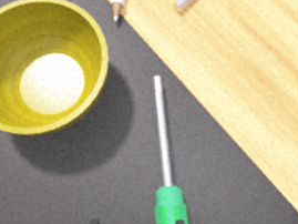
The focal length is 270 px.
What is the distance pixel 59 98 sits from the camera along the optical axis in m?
0.167

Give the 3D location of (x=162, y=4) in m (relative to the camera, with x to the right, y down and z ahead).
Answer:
(0.009, -0.075, 0.194)

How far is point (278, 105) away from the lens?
171mm

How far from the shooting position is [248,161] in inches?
6.33

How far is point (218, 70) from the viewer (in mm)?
178

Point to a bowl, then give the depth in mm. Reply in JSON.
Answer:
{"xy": [34, 66], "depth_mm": 174}

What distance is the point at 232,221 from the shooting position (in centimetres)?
15.0

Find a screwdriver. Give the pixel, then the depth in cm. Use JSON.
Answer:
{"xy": [166, 194], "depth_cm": 13.9}

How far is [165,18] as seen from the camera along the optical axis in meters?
0.190

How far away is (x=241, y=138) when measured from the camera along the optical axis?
0.165m

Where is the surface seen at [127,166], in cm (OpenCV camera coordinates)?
(-1.3, 3.3, 15.9)

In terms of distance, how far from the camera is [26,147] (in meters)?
0.161
